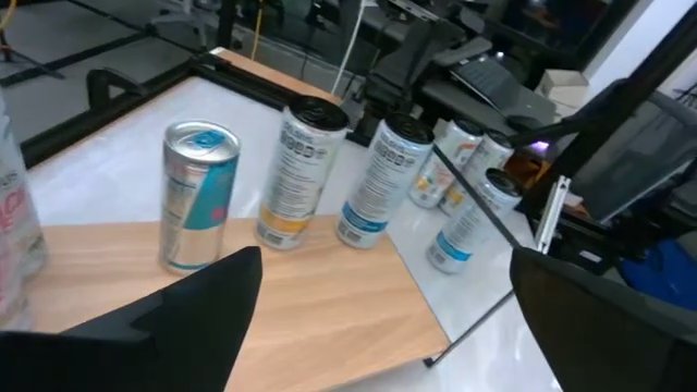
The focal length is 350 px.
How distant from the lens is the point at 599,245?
29.93 inches

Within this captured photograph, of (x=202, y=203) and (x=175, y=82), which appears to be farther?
(x=175, y=82)

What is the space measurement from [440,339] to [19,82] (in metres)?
2.373

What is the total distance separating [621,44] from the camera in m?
2.540

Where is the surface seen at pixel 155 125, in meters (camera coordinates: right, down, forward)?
(-0.296, -0.112, 0.528)

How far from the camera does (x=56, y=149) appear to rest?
16.57 inches

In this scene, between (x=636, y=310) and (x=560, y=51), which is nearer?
(x=636, y=310)

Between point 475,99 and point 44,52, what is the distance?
2.411 meters

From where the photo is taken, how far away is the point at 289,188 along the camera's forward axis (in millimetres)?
324

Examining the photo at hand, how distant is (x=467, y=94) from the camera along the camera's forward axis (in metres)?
1.043

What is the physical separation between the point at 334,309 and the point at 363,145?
0.424 metres

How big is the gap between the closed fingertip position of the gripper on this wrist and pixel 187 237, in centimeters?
22.6

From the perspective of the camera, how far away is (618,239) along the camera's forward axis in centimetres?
78.7

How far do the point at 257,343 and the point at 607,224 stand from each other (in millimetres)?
875

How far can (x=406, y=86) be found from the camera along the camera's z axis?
0.626 metres

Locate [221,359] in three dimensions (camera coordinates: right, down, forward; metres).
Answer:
(-0.030, 0.037, 0.082)

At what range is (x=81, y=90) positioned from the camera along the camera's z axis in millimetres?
1887

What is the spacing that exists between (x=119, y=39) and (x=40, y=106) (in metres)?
0.973

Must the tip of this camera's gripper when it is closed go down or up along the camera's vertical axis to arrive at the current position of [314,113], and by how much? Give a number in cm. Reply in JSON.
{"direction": "up", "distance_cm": 9.3}

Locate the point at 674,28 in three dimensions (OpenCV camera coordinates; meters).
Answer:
(0.473, -0.251, 0.513)

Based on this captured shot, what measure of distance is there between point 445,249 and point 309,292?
0.736 ft

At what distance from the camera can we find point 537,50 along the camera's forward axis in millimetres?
3154

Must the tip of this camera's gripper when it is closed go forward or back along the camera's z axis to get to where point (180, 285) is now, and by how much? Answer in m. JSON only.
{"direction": "back", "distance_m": 0.033}

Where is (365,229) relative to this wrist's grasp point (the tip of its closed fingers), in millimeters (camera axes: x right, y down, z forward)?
(5, 14, 288)

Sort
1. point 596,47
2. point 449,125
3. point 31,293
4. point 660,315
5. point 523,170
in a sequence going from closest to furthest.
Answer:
point 660,315 < point 31,293 < point 449,125 < point 523,170 < point 596,47

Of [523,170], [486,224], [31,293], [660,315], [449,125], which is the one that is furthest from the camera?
[523,170]

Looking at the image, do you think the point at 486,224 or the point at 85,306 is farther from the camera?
the point at 486,224
